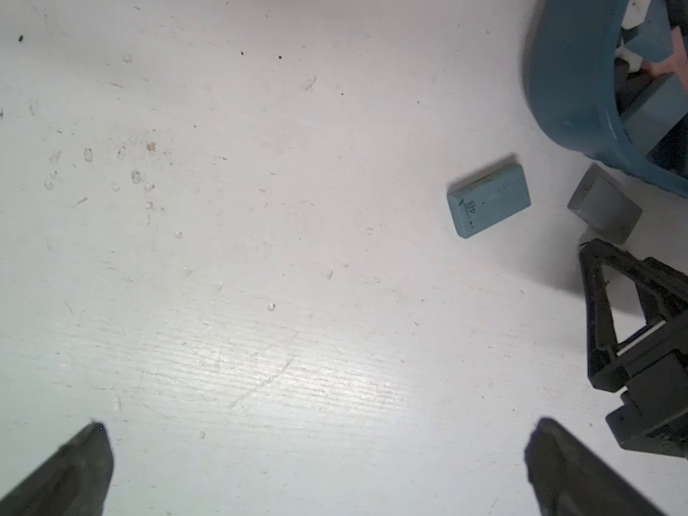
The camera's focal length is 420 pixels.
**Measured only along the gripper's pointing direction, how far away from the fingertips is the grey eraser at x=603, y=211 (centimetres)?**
16.7

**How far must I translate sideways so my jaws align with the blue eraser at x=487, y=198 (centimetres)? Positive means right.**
9.2

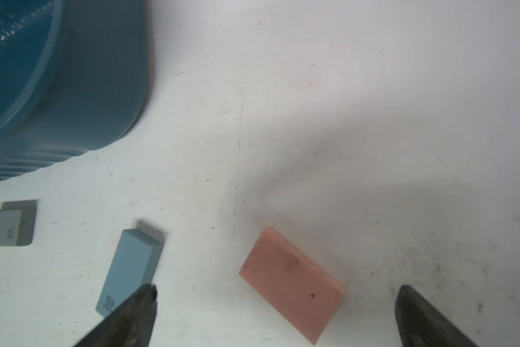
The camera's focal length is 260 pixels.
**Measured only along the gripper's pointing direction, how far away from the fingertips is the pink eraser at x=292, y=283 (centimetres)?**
1.6

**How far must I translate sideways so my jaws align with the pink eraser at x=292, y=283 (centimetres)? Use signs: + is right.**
0.9

